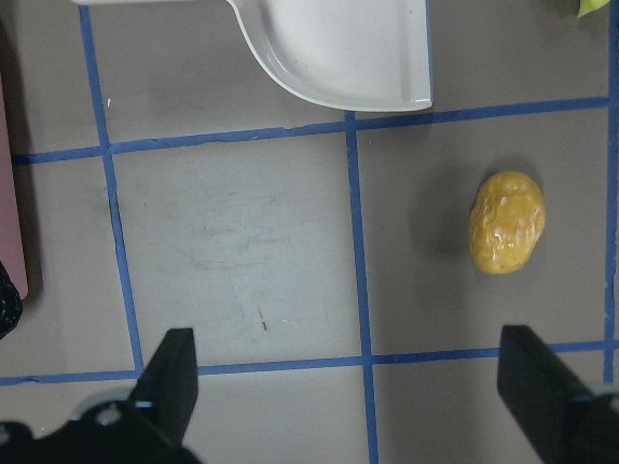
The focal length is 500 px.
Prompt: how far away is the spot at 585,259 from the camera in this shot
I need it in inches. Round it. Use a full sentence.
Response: The z-distance from the camera to the spot at 585,259 is 19 in.

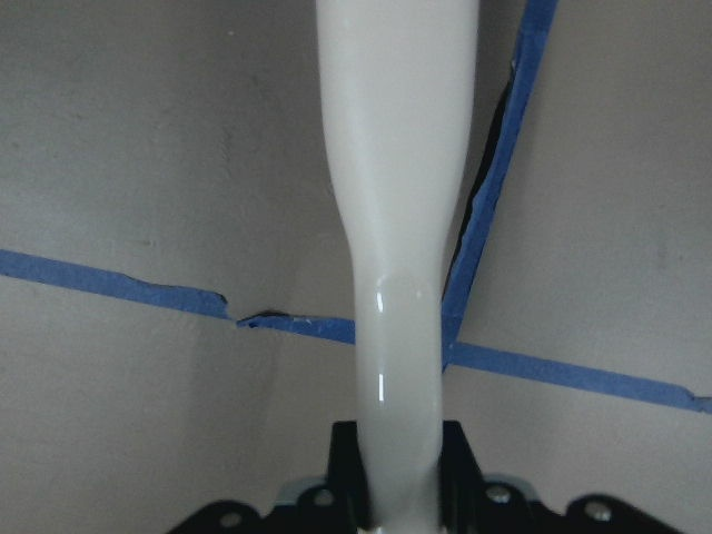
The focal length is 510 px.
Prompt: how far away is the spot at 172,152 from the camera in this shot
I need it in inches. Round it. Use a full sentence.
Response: The z-distance from the camera to the spot at 172,152 is 7 in.

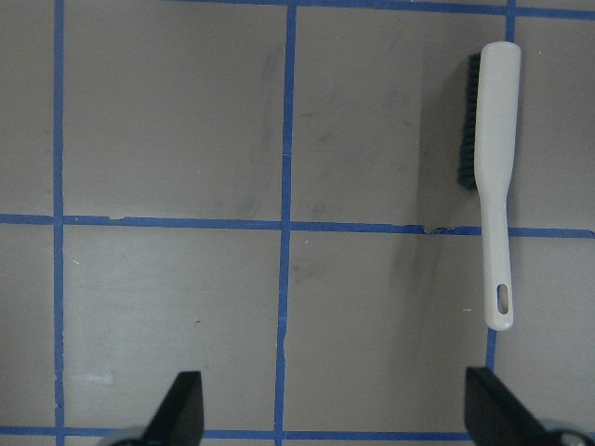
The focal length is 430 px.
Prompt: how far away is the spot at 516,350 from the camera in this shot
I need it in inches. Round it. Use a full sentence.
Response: The z-distance from the camera to the spot at 516,350 is 19 in.

